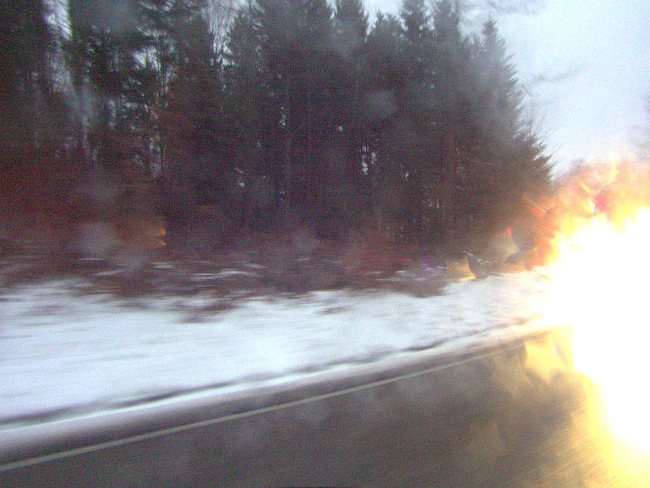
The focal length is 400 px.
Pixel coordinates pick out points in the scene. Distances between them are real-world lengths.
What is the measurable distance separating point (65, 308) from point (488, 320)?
961 cm

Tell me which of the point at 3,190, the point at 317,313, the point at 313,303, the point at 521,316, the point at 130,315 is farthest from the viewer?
the point at 3,190

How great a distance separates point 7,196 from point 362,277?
777 inches

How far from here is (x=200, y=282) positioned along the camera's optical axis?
35.1 ft

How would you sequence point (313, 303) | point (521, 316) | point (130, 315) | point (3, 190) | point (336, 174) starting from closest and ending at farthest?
point (130, 315), point (313, 303), point (521, 316), point (3, 190), point (336, 174)

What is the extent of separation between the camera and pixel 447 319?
9.28 meters

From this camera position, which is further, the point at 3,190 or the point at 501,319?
the point at 3,190

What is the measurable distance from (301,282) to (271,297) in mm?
1590

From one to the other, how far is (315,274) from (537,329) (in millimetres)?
6546

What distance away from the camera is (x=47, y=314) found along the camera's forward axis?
7382 millimetres

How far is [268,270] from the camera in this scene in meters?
12.5

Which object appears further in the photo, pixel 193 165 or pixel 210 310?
pixel 193 165

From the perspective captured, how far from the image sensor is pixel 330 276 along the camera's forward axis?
12534 millimetres

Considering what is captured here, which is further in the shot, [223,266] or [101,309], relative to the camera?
[223,266]

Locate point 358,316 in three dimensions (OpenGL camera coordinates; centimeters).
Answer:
(72, -151, -866)

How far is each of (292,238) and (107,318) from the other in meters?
8.35

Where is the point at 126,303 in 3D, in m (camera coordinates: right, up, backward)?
(-4.09, -1.17, -8.14)

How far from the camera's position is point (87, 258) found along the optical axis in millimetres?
12006

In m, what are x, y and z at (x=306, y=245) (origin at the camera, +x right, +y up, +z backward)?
(-0.66, -0.04, -14.55)

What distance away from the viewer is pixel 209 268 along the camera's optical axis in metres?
12.0

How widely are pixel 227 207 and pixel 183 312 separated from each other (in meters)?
15.0

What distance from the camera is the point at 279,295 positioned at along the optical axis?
11.6m

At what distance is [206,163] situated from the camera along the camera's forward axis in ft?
66.9
